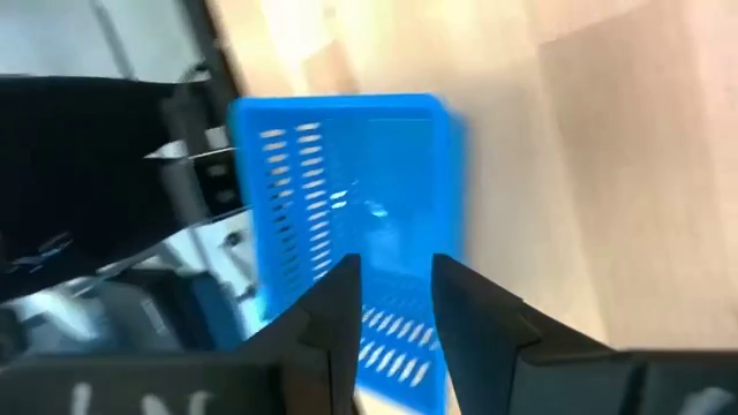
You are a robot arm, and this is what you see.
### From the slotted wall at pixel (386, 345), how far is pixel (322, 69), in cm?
17.9cm

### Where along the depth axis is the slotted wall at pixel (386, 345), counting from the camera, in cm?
23.2cm

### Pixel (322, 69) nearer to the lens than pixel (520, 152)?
Nope

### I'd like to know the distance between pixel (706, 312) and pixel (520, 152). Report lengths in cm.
10.1cm

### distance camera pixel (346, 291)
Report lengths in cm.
7.6cm

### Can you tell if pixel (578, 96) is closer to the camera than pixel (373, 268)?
Yep

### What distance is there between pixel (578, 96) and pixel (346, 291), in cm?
14.1cm

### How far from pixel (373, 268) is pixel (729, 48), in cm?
20.1cm

